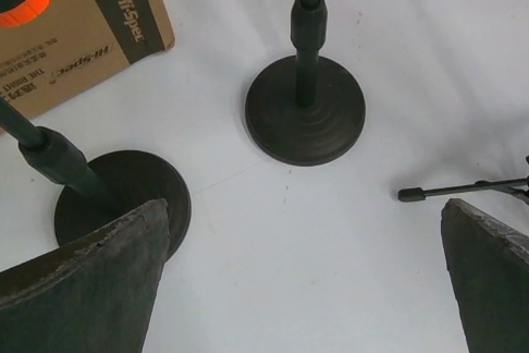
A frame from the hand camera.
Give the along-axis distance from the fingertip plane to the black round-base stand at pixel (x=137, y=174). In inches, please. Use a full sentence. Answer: To be level with the black round-base stand at pixel (x=137, y=174), the gripper must still advance 6.1 in.
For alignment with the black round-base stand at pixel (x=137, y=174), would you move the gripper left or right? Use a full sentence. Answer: Compared with the jaws, the black round-base stand at pixel (x=137, y=174) is off to the left.
